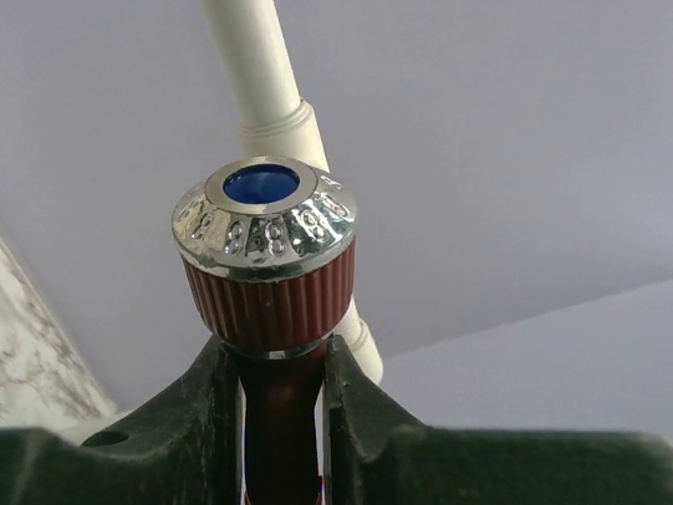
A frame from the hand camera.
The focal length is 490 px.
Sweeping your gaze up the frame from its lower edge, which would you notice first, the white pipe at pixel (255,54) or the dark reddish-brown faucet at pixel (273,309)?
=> the dark reddish-brown faucet
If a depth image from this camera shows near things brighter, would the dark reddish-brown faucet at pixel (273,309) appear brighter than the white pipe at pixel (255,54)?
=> yes
